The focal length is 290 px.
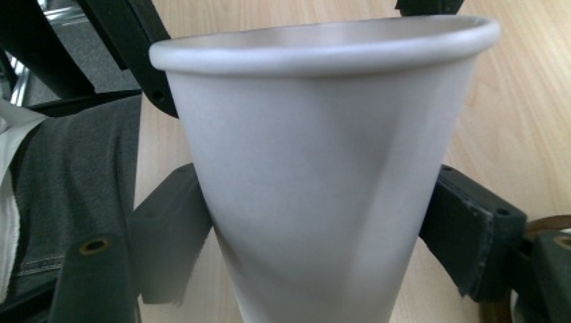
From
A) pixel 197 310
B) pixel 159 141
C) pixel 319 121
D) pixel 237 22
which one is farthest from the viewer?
pixel 237 22

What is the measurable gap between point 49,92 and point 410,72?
1.334 m

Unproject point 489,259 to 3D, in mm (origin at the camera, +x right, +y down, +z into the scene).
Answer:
(47, 22, 66)

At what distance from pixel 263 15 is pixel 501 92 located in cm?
19.2

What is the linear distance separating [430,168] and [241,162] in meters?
0.040

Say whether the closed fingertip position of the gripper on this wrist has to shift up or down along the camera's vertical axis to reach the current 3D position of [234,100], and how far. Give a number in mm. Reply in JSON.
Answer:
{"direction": "up", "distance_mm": 17}

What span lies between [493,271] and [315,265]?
0.041 metres

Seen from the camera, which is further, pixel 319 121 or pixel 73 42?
pixel 73 42

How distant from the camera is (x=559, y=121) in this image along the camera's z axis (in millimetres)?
190

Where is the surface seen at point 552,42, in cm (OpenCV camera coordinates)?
(19.6, -8.7, 21.3)

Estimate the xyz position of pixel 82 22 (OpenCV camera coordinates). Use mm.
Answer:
(-807, -555, 1159)

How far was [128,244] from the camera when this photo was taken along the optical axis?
6.3 cm

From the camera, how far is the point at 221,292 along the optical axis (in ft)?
0.556

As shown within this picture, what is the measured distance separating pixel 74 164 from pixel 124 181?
51 mm

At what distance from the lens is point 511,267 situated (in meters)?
0.066

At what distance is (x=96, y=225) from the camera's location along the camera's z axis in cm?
27.7

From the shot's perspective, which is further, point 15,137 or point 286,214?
point 15,137

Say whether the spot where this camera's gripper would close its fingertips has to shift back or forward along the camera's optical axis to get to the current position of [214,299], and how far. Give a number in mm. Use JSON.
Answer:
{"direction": "forward", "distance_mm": 56}

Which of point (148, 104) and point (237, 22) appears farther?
point (237, 22)

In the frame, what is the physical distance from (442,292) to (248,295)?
5.03 inches

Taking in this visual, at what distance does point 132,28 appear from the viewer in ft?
0.229

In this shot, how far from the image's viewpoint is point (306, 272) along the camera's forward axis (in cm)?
6.9

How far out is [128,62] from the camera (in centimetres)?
7.5

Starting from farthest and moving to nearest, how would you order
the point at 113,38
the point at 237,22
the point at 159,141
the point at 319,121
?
the point at 237,22
the point at 159,141
the point at 113,38
the point at 319,121

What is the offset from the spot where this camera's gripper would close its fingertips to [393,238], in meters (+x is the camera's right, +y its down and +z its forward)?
(0.017, 0.012, -0.043)

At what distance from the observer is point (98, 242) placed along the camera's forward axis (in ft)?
0.205

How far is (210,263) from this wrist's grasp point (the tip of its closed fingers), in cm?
10.0
